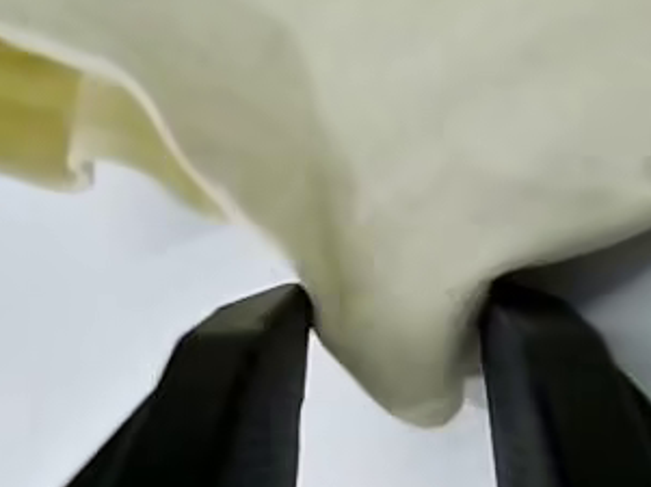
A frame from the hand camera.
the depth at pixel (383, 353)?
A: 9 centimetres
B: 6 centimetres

A

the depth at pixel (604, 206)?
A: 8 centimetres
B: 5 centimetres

A

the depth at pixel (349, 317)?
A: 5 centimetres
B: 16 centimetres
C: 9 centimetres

C

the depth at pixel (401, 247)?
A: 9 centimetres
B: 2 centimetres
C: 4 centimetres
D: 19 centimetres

A

